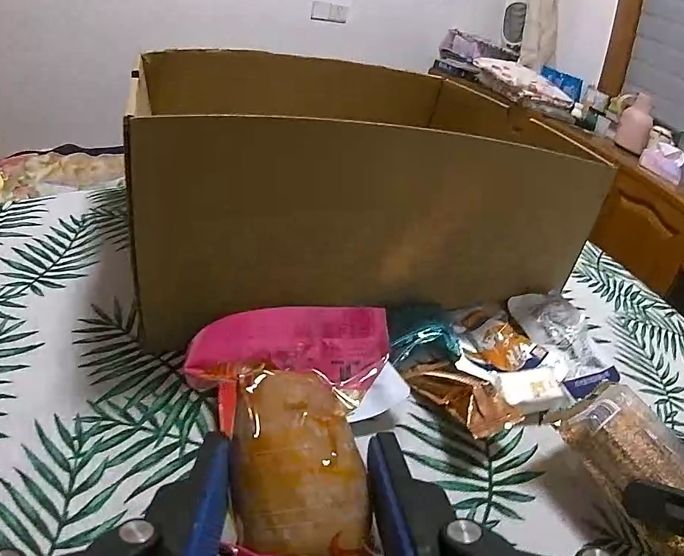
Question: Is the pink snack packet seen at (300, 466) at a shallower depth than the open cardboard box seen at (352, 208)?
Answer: yes

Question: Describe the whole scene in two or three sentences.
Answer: A gripper holds a clear-wrapped brown food item above a surface covered with a leaf-patterned cloth. Behind it stands a large open cardboard box, with several shiny packets lying in front of it. In the background, a wooden cabinet along the right side is cluttered with assorted items.

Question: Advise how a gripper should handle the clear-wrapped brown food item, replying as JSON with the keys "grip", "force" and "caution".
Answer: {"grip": "hold it by both sides around the middle", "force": "gentle but firm", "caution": "avoid squashing the food or tearing the wrapper"}

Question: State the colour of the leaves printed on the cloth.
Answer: The leaves on the cloth are green.

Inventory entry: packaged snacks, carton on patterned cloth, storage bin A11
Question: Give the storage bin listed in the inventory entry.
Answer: Bin A11

